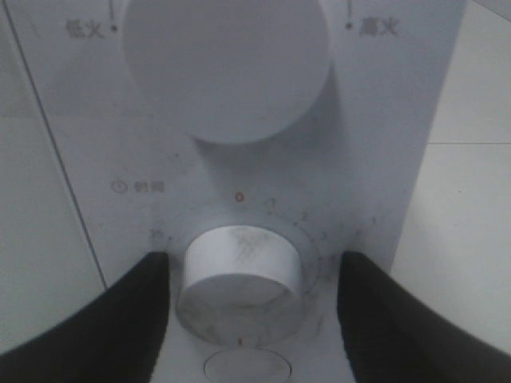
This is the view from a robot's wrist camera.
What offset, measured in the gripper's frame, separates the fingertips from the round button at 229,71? Left 1 centimetre, up 6 centimetres, back 3 centimetres.
